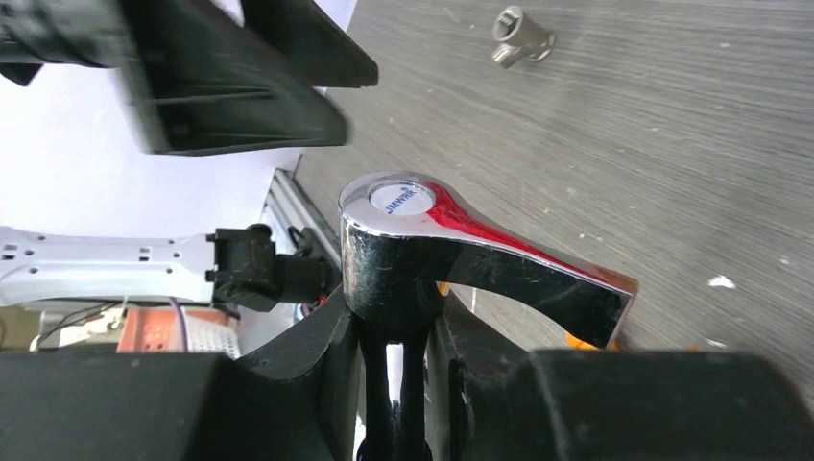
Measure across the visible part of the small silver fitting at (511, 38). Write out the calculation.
True size: about 4.7 cm
Endpoints: (493, 24), (540, 60)
Size in the image = sqrt((540 - 493)^2 + (60 - 24)^2) = 59 px
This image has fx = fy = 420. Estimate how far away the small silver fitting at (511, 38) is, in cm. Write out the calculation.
Depth = focal length * true size / size in the image = 420 * 4.7 / 59 = 33.5 cm
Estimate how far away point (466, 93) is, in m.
0.39
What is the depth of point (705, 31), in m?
0.24
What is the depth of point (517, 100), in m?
0.34
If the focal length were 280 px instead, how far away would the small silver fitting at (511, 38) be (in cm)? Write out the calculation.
Depth = focal length * true size / size in the image = 280 * 4.7 / 59 = 22.3 cm
